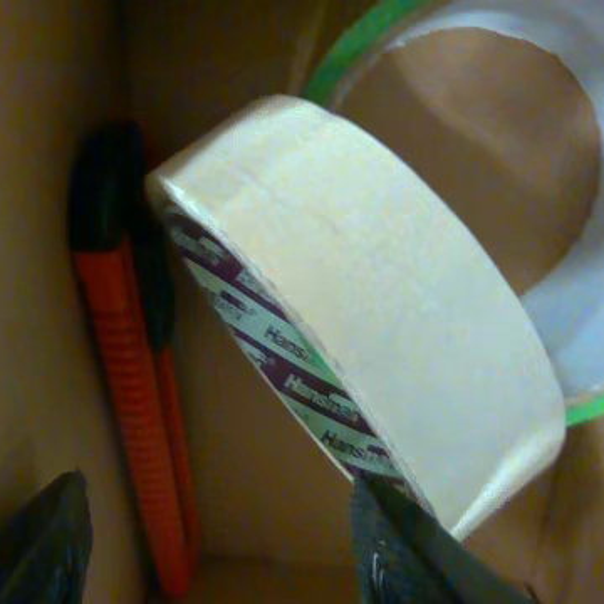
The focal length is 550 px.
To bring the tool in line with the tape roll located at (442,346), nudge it right.
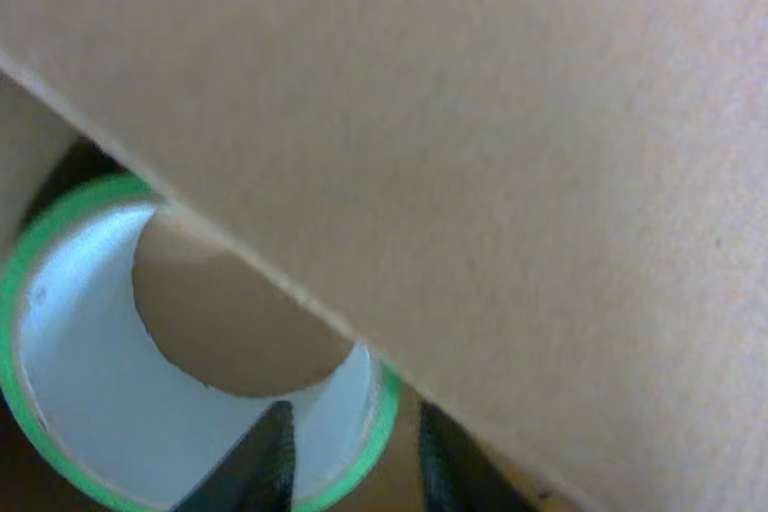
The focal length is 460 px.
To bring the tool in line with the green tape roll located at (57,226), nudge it left.
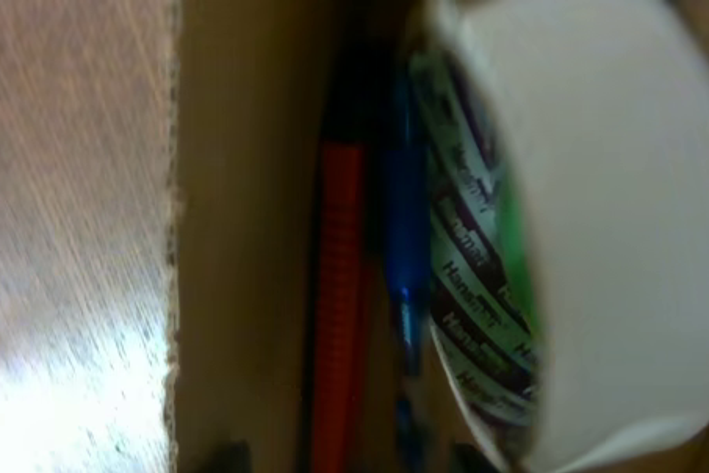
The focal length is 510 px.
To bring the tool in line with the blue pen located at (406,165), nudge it right.
